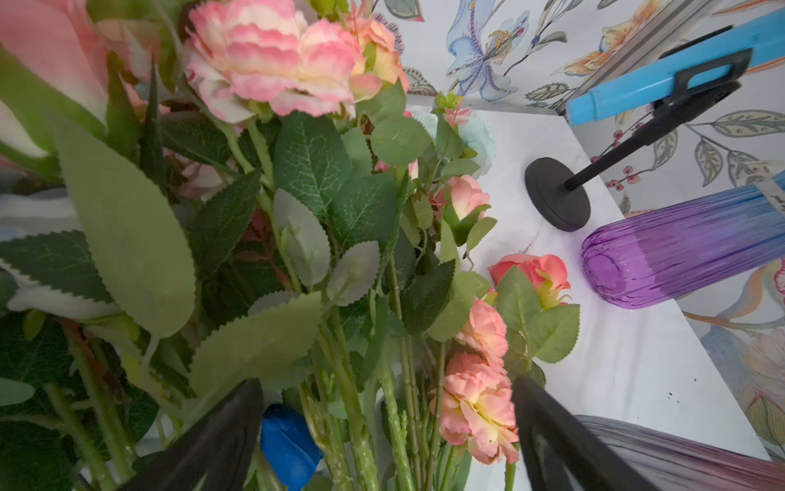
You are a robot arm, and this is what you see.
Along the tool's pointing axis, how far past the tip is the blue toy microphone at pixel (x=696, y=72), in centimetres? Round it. 20 cm
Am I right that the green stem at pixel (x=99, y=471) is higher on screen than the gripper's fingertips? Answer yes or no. no
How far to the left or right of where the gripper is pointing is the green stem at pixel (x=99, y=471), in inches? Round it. left: 5 in
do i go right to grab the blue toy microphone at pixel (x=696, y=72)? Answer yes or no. yes
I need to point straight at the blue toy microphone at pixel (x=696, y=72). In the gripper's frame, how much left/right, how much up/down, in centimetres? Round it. right: 26 cm, up: 10 cm
